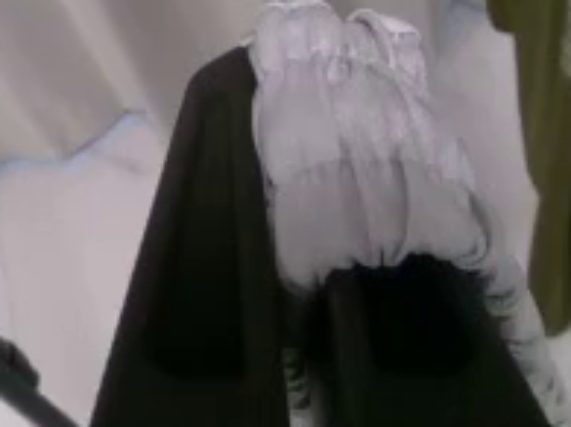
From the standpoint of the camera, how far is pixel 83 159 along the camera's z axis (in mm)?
1547

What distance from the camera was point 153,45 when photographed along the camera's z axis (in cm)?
137.4

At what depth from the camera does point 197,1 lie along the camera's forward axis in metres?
1.376

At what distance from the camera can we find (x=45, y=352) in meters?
1.385

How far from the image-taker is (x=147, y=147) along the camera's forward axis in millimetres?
1527

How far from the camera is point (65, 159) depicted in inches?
60.75

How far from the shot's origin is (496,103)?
1.450 metres

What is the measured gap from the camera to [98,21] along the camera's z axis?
51.28 inches
